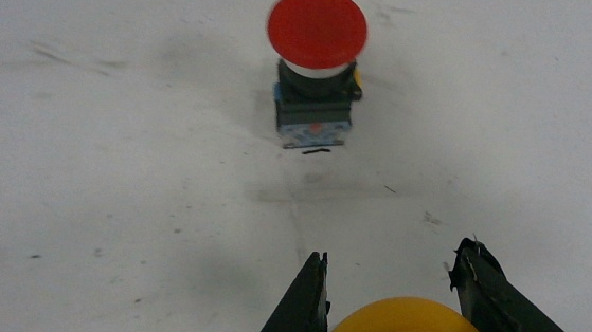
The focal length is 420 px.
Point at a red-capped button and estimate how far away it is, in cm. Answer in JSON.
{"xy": [316, 23], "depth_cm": 15.9}
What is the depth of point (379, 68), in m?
0.247
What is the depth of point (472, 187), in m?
0.219
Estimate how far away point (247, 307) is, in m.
0.183
